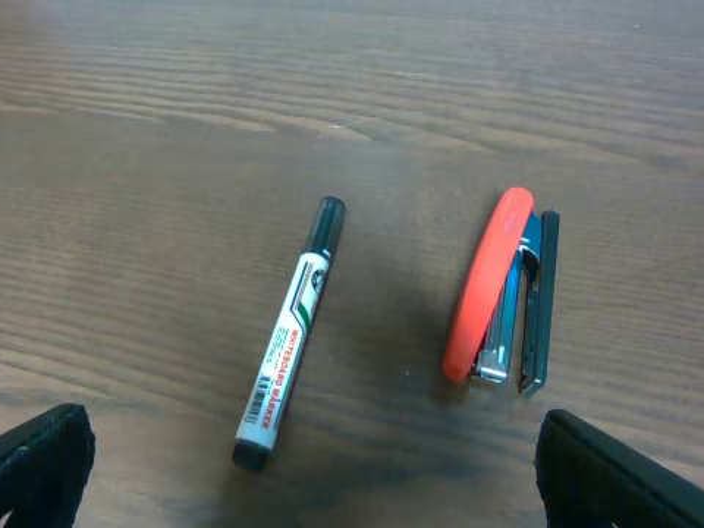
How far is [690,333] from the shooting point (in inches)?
9.10

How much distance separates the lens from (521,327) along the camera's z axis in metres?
0.229

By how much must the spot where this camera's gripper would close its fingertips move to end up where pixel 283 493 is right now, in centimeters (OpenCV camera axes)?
(-1.8, 5.8, 9.2)

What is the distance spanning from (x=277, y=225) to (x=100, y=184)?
0.114 meters

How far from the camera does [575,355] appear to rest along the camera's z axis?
224mm

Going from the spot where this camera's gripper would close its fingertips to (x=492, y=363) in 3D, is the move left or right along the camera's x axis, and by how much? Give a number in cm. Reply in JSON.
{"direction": "right", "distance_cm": 6.8}

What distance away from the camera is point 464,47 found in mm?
349

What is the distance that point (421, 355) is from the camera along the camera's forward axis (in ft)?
0.725

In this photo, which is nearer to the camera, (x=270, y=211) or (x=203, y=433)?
(x=203, y=433)

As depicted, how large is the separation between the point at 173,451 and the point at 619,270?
22.8 cm

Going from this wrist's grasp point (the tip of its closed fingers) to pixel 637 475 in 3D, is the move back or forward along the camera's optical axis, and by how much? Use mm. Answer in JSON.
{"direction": "back", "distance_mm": 24}

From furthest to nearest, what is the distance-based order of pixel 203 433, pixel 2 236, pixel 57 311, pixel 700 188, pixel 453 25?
pixel 453 25 > pixel 700 188 > pixel 2 236 > pixel 57 311 > pixel 203 433

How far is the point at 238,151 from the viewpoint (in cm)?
28.9

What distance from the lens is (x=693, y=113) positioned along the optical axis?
314mm

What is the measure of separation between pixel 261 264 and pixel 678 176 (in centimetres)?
24.0

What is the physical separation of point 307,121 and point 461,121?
3.83 inches

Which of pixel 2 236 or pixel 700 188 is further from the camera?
pixel 700 188

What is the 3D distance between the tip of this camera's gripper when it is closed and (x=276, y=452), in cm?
11.2

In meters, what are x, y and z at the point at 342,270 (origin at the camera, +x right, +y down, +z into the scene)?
(-0.006, 0.003, 0.244)

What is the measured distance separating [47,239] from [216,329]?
11.6cm

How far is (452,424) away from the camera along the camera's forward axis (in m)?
0.205

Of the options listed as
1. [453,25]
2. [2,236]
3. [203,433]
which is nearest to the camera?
[203,433]

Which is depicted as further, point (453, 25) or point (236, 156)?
point (453, 25)

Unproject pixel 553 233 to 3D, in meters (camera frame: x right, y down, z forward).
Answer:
(0.096, -0.014, 0.239)

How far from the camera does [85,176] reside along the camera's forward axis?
10.82 inches

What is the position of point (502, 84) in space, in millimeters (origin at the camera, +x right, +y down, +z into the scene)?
(99, -120, 327)

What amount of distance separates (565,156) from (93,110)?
30.4cm
